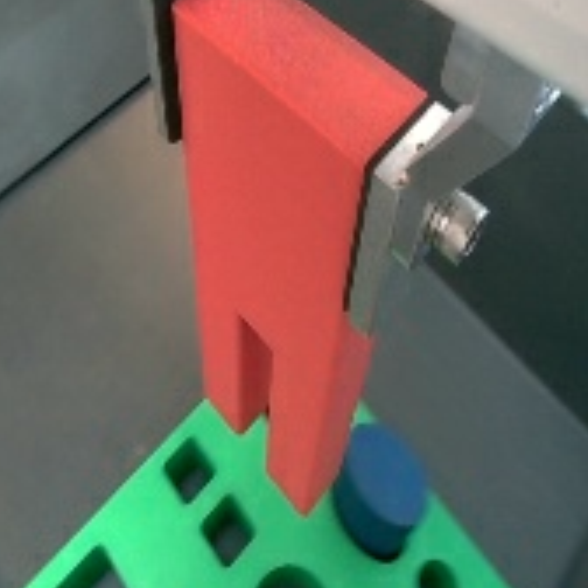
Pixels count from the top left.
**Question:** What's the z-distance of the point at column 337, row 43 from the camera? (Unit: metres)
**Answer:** around 0.127 metres

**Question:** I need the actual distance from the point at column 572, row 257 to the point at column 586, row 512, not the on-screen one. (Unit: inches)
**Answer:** around 5.6 inches

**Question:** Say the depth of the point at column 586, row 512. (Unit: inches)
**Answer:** around 16.4 inches

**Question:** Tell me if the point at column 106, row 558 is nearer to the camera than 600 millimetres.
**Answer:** yep

